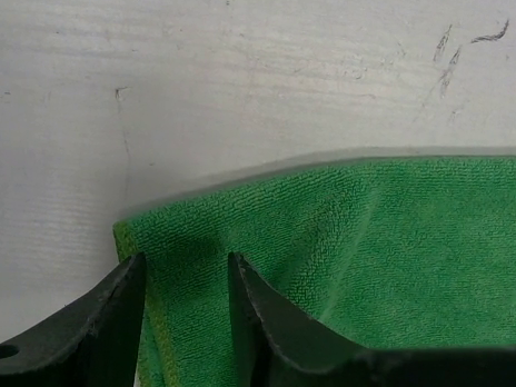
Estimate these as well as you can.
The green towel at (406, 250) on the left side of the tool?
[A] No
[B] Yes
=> A
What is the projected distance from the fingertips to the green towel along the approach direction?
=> 17 mm
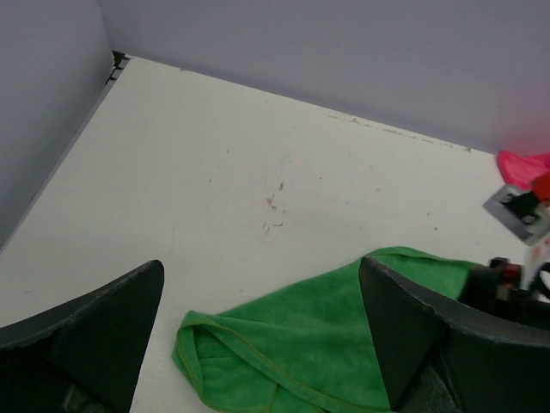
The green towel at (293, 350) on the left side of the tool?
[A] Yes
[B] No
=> B
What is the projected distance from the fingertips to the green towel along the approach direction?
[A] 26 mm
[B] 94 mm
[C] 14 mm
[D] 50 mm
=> D
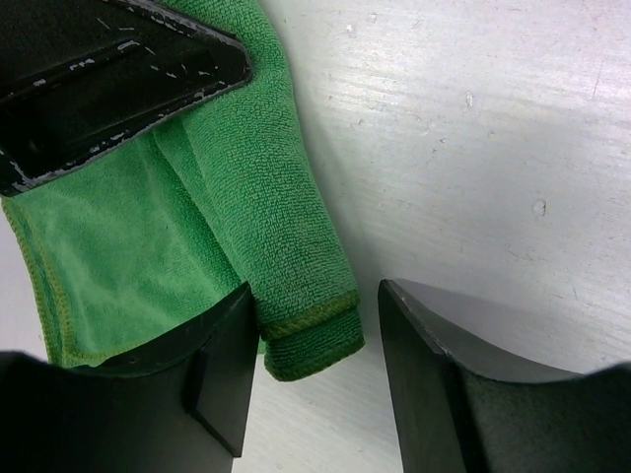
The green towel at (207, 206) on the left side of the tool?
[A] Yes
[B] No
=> A
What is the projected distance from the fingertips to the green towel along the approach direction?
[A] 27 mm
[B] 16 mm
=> A
